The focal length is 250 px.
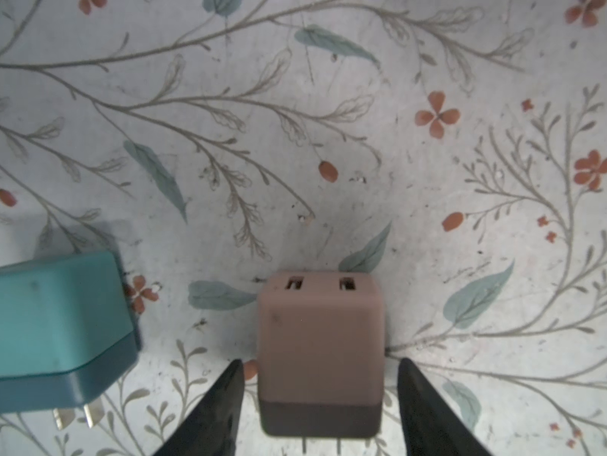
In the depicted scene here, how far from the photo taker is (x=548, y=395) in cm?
9.8

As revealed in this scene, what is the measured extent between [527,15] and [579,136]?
0.138 ft

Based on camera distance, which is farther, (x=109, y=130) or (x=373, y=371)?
(x=109, y=130)

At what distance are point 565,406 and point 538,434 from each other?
1.6cm

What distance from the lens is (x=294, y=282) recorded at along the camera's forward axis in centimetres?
8.9

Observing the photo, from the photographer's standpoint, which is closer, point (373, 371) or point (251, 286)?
point (373, 371)

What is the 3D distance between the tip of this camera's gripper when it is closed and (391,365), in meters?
0.033

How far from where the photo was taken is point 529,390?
0.099 metres

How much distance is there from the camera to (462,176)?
8.9cm

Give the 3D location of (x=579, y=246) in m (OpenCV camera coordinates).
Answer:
(0.103, 0.006, 0.088)

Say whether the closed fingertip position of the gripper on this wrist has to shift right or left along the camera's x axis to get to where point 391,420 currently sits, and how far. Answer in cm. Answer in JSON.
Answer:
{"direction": "right", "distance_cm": 3.3}

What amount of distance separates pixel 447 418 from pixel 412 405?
0.016 meters

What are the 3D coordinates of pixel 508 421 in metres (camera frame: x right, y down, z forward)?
(0.087, 0.076, 0.102)

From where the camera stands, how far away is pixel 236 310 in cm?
10.7

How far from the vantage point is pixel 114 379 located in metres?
0.102

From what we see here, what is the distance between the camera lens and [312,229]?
0.099 meters

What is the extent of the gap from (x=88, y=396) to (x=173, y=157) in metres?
0.084

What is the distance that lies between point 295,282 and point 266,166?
0.135 ft

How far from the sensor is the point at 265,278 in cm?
10.4

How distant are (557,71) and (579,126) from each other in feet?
0.064

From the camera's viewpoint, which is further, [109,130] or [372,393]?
[109,130]

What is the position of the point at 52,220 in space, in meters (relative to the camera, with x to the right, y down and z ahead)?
(-0.101, -0.003, 0.110)

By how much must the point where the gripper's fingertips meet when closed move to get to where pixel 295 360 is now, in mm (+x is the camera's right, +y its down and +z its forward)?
(-8, -11, -12)

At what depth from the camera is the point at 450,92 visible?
8.5cm

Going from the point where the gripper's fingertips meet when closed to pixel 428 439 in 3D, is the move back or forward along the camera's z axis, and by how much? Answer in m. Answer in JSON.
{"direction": "back", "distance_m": 0.025}
